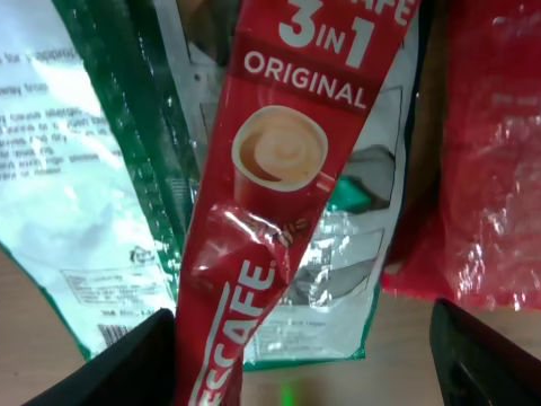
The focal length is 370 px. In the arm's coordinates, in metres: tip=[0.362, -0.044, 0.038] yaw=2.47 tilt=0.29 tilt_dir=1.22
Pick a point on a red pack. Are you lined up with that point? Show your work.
Red pack: pixel (315, 46)
Spot straight below the gripper: (286, 243)
Offset right in the picture ≈ 0.004 m
Offset up in the picture ≈ 0.069 m
Picture right, in the arm's axes = (cos(yaw), sin(yaw)) = (cos(2.47), sin(2.47)) = (-0.783, 0.622)
Picture up, in the arm's axes = (-sin(yaw), cos(yaw)) = (-0.622, -0.783)
Move = offset right * picture right + offset up * picture up = 0.004 * (-0.783, 0.622) + 0.069 * (-0.622, -0.783) = (-0.046, -0.052) m
New position = tip + move = (0.362, -0.044) + (-0.046, -0.052) = (0.316, -0.096) m
Distance to move = sqrt((-0.046)^2 + (-0.052)^2) = 0.069 m
Lined up (within 0.02 m)? 0.069 >= 0.02, so no
